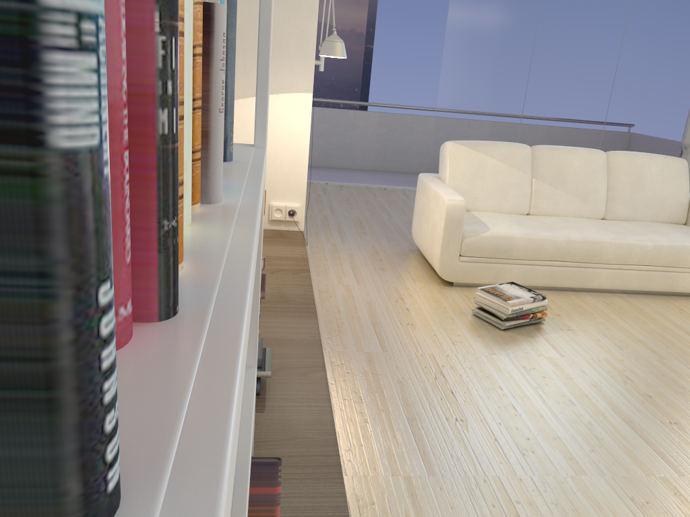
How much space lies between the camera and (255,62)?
12.4 ft

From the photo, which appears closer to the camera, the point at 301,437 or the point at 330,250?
the point at 301,437

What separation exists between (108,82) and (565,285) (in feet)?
12.8

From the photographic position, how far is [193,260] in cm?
47

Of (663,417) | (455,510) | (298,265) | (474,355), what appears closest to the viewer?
(455,510)

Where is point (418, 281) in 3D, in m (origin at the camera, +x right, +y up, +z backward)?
(0.47, -0.14, -3.84)

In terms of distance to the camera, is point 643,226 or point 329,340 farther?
point 643,226

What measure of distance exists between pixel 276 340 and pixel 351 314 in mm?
818

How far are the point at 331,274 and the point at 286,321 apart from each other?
1188mm

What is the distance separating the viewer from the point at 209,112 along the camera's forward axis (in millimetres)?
628

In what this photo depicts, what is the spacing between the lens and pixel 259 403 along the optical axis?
6.56 feet

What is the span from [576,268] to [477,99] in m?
3.31

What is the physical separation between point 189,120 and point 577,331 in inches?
123

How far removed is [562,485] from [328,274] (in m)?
2.11

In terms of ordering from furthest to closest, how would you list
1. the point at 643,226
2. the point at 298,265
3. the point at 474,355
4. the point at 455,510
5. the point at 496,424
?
the point at 643,226 > the point at 298,265 > the point at 474,355 > the point at 496,424 > the point at 455,510

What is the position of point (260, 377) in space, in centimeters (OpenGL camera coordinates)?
(-29, -40, -203)

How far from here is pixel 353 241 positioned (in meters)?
4.60

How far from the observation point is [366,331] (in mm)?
3021

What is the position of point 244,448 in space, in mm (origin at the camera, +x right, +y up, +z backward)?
(-169, -319, -1002)

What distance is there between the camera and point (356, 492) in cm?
186

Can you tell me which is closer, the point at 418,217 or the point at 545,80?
the point at 418,217

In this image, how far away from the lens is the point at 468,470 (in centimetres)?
201

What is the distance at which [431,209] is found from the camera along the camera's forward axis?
154 inches
